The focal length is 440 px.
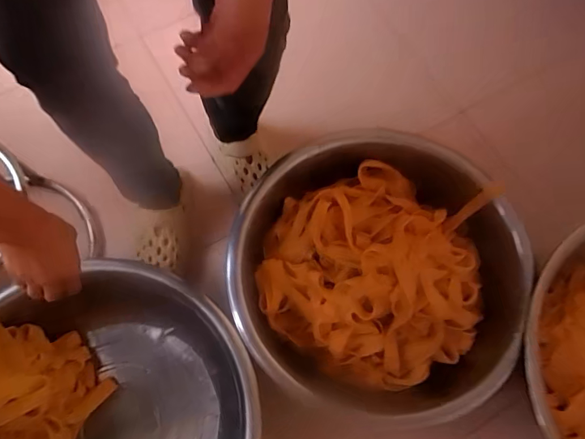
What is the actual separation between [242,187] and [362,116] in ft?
2.134

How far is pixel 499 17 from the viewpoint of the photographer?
1.224 metres

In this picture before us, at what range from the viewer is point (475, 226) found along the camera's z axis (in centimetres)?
91.9

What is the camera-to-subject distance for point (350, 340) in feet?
2.618

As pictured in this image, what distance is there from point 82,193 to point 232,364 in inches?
19.12

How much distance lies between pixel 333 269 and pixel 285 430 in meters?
0.318

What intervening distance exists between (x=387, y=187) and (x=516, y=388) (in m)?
0.429

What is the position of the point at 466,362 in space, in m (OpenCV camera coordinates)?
(0.354, 0.291, 0.888)

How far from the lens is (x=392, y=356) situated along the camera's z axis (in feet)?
2.634

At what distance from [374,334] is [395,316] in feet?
0.164

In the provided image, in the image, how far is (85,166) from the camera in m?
0.930

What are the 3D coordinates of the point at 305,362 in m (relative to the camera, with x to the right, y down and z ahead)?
(0.025, 0.270, 0.826)

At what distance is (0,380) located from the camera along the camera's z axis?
0.640m

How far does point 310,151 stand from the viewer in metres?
0.855

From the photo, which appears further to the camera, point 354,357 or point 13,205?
point 354,357

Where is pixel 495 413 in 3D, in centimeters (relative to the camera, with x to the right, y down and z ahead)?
(35.7, 34.0, 76.1)

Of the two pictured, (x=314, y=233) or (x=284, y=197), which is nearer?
(x=314, y=233)

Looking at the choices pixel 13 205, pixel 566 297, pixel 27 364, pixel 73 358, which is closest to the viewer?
pixel 13 205

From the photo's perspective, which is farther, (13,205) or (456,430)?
(456,430)

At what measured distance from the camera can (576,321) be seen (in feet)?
2.907

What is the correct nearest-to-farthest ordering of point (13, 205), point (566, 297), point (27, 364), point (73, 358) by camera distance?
1. point (13, 205)
2. point (27, 364)
3. point (73, 358)
4. point (566, 297)

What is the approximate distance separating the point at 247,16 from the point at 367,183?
0.510 metres

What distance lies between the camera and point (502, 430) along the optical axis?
2.449 ft
